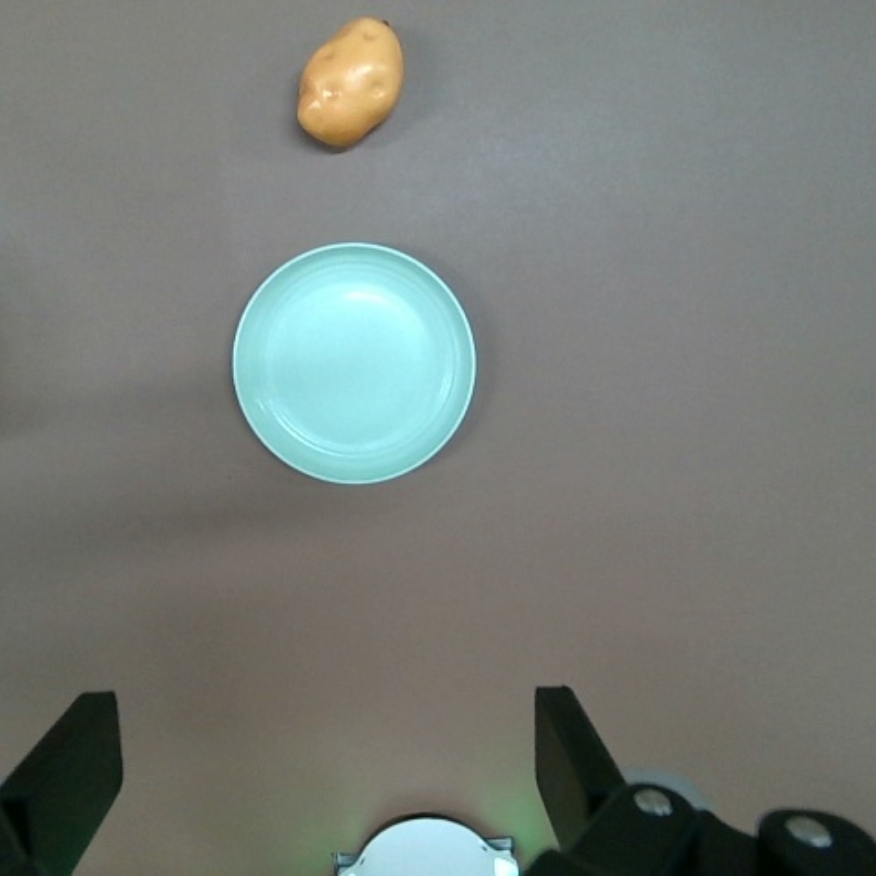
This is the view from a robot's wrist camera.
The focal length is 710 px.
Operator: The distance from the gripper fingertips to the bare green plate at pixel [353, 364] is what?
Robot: 17.6 in
